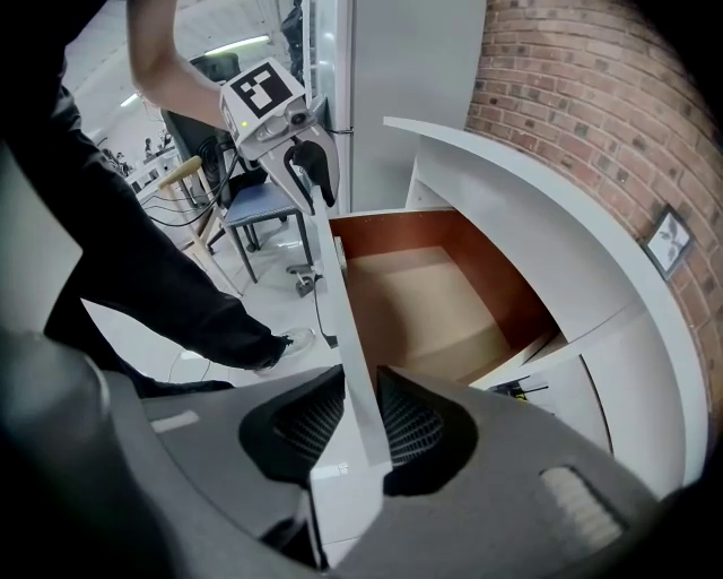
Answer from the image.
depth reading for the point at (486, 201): 154 millimetres.
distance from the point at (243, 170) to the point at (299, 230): 549 millimetres.
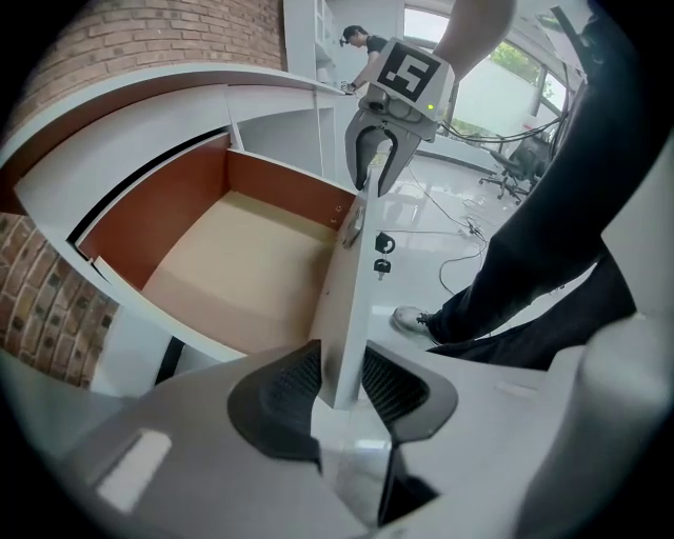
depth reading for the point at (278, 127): 562 millimetres.
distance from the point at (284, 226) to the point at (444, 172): 2372 millimetres.
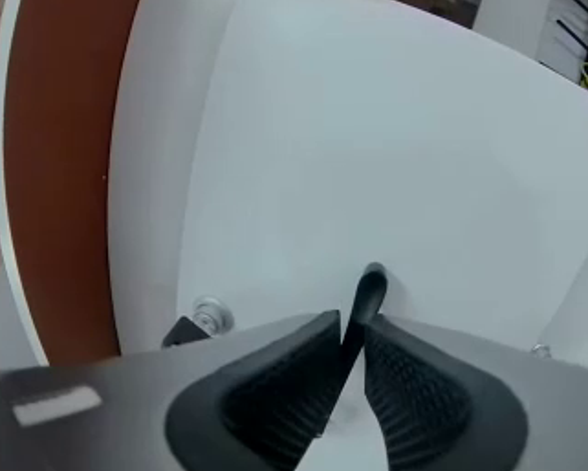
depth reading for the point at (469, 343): 76 millimetres.
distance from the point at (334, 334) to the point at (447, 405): 51 millimetres.
